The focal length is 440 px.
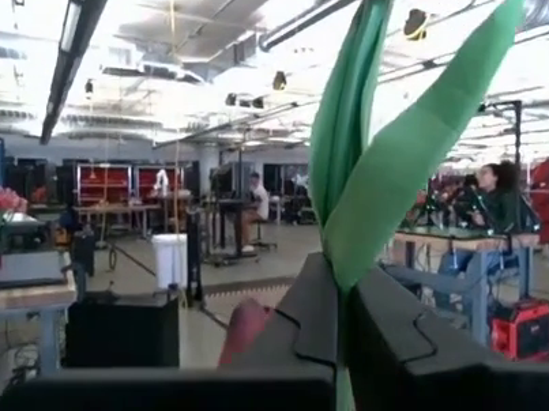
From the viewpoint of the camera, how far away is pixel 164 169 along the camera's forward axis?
17.856 feet

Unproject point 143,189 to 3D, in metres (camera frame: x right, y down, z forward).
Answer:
(-1.585, -0.191, 5.393)

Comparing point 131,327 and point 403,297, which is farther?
point 131,327

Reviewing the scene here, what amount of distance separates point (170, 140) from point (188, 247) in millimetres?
1455

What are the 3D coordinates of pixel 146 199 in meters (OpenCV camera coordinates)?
(-1.554, -0.075, 5.402)

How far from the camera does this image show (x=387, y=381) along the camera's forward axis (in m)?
0.065

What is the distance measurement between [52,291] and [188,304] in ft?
9.140

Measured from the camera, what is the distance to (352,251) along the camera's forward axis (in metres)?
0.090

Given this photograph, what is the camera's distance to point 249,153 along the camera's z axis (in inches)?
220.42

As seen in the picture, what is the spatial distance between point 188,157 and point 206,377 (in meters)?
5.601

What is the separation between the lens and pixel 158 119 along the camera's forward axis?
5.369 m

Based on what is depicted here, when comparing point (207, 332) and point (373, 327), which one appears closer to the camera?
point (373, 327)

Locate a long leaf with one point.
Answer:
[422, 123]

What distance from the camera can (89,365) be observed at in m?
2.582

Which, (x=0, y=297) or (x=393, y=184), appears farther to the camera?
(x=0, y=297)

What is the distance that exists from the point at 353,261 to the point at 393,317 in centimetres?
2.1

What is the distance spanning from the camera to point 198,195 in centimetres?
551.9

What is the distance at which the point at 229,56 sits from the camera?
528.9 centimetres
